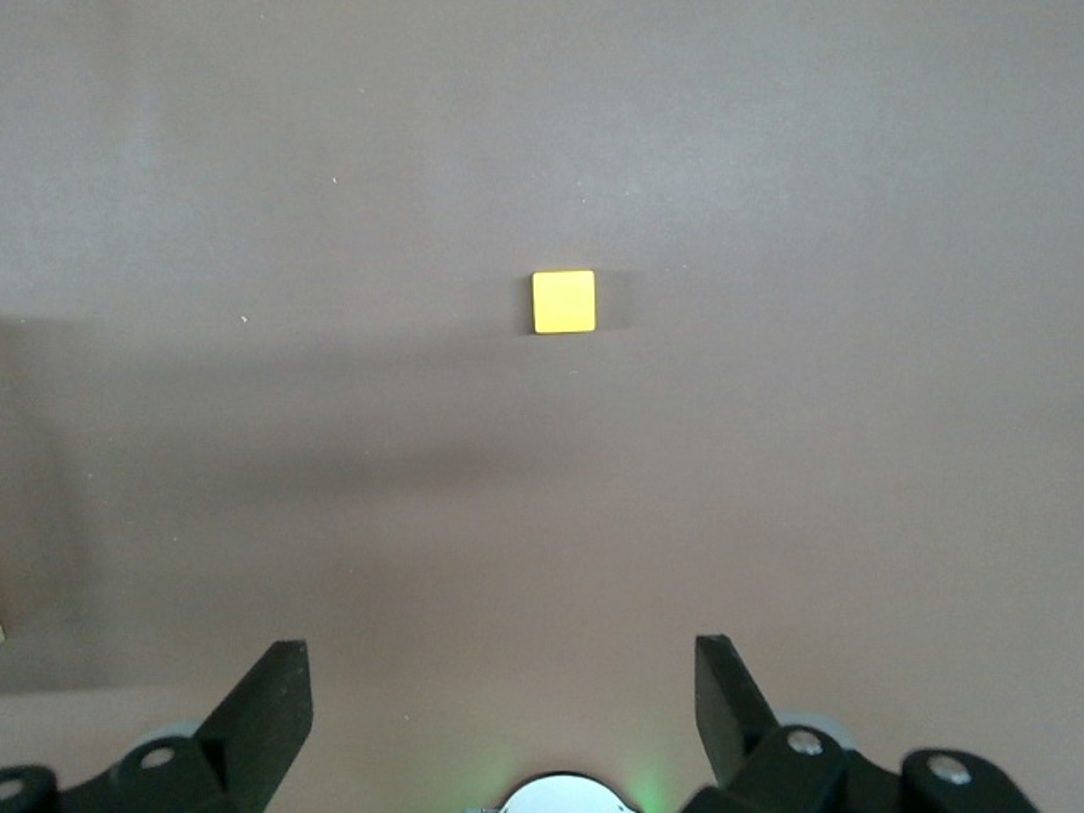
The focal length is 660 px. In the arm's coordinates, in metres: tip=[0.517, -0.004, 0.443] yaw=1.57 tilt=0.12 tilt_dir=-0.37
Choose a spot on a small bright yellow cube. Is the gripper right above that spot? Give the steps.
Small bright yellow cube: at (563, 295)
Spot straight below the gripper: (551, 361)
Gap right in the picture ≈ 0.012 m
Gap up in the picture ≈ 0.062 m
Picture right, in the arm's axes = (cos(yaw), sin(yaw)) = (cos(1.57), sin(1.57)) = (0.001, 1.000)
Picture up, in the arm's axes = (-sin(yaw), cos(yaw)) = (-1.000, 0.001)
Move = gap right × picture right + gap up × picture up = 0.012 × (0.001, 1.000) + 0.062 × (-1.000, 0.001) = (-0.062, 0.012) m
Target = tip + move = (0.517, -0.004) + (-0.062, 0.012) = (0.455, 0.008) m
Distance to move = √((-0.062)² + 0.012²) = 0.063 m
Lined up (within 0.02 m)? 0.063 ≥ 0.02, so no
